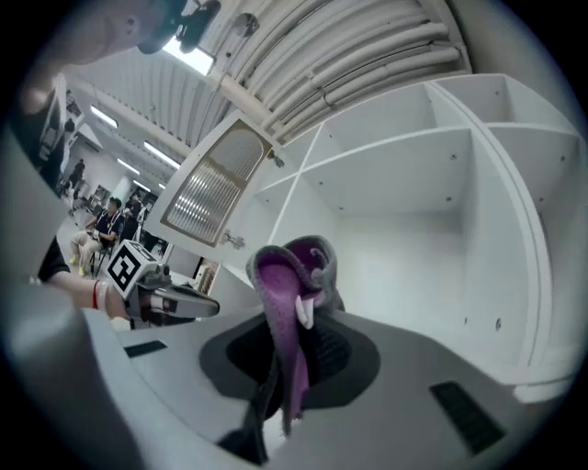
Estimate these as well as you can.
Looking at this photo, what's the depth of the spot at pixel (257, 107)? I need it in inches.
~47.4 in

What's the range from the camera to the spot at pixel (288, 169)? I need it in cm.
~71.0 cm

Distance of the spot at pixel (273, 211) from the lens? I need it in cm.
~64.8 cm

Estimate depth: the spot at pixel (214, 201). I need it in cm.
~47.3 cm

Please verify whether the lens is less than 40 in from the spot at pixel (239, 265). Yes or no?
yes

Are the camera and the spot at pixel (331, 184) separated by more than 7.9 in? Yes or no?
yes

